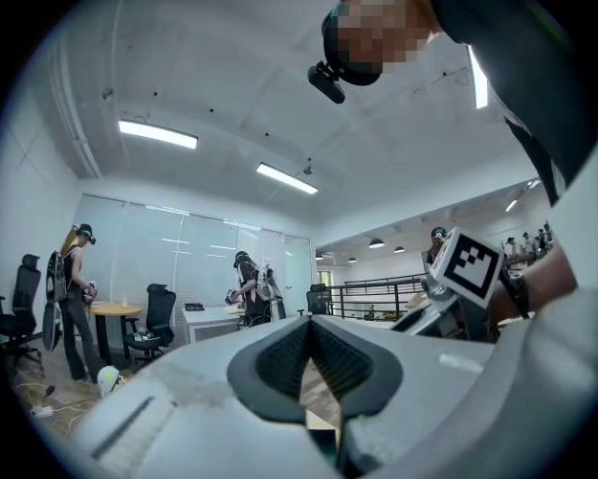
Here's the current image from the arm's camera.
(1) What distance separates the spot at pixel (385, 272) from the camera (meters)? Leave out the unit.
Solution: 4.532
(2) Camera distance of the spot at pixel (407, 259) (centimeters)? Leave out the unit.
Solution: 458.3
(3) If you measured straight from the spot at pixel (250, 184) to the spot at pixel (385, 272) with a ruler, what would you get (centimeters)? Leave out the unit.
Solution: 500.0
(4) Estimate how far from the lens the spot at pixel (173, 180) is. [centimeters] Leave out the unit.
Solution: 209.3
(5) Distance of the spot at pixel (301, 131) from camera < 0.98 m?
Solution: no
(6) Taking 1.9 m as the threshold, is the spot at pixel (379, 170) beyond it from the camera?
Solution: yes
